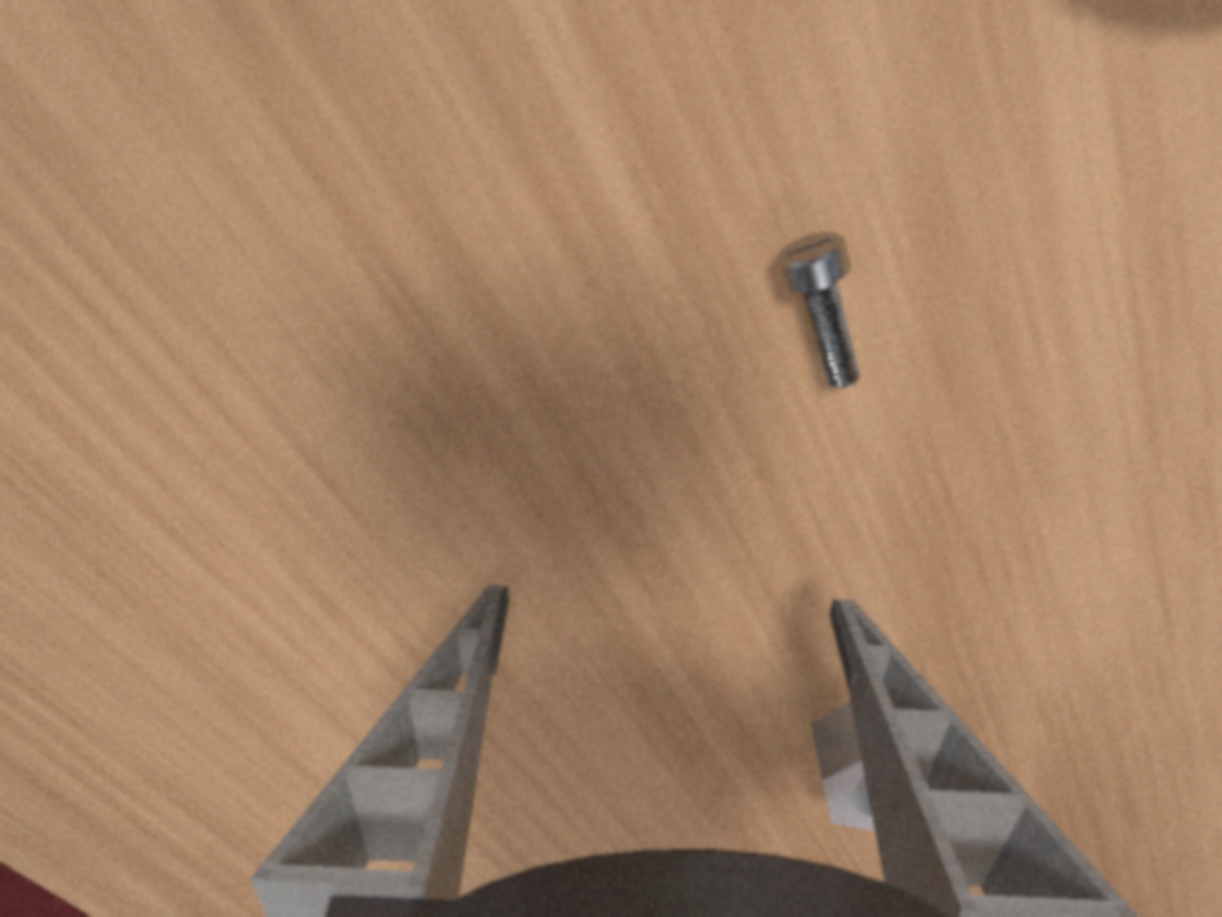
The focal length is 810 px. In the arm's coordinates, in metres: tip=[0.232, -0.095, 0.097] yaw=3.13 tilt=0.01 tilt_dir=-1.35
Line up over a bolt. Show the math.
Bolt: pixel (818, 279)
Going straight down, the gripper lands at: (666, 520)
Offset right in the picture ≈ 0.020 m
Offset up in the picture ≈ 0.059 m
Picture right, in the arm's axes = (cos(yaw), sin(yaw)) = (cos(3.13), sin(3.13)) = (-1.000, 0.012)
Picture up, in the arm's axes = (-sin(yaw), cos(yaw)) = (-0.012, -1.000)
Move = offset right × picture right + offset up × picture up = 0.020 × (-1.000, 0.012) + 0.059 × (-0.012, -1.000) = (-0.021, -0.059) m
Target = tip + move = (0.232, -0.095) + (-0.021, -0.059) = (0.211, -0.154) m
Length of the move = √((-0.021)² + (-0.059)²) = 0.063 m
Already lined up (within 0.02 m)? 0.063 ≥ 0.02, so no
